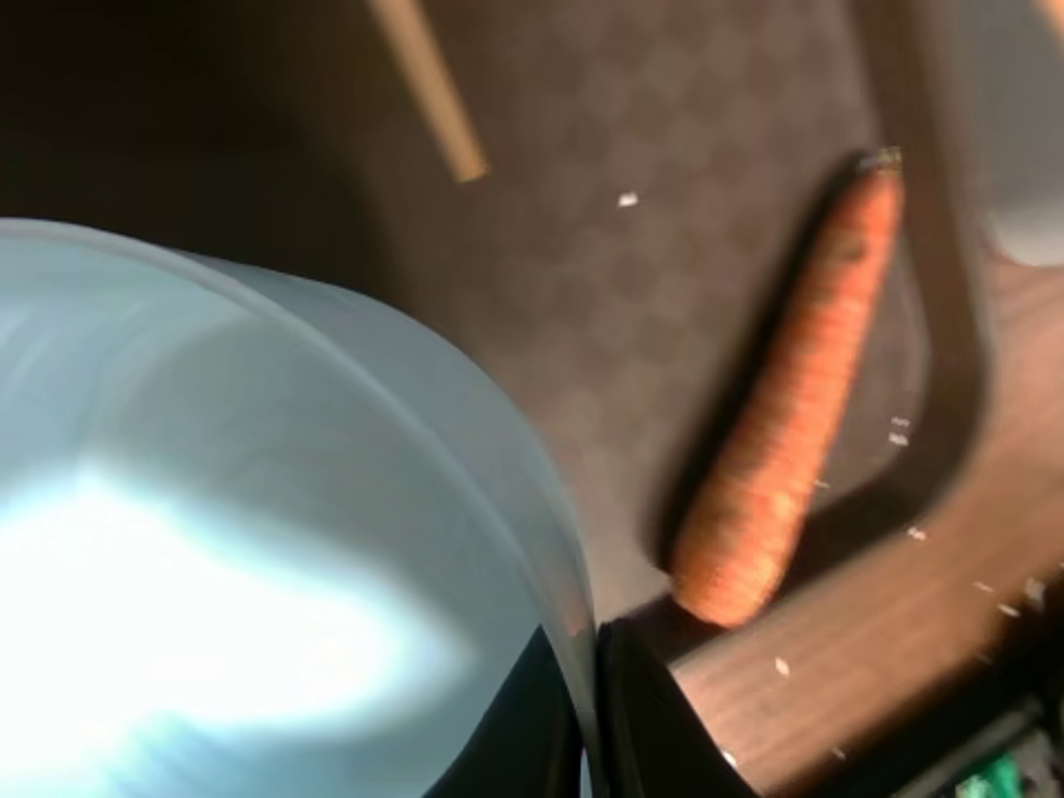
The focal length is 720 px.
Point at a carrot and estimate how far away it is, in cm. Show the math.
Position in the image: (737, 544)
Edge pixels: (702, 619), (899, 177)
Apparent size = sqrt((899 - 702)^2 + (619 - 177)^2) = 484 px
Physical size ≈ 12.7 cm
Depth = focal length * physical size / apparent size = 720 * 12.7 / 484 = 18.9 cm
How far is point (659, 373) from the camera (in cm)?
18.9
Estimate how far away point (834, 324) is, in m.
0.183
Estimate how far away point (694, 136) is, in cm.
18.2
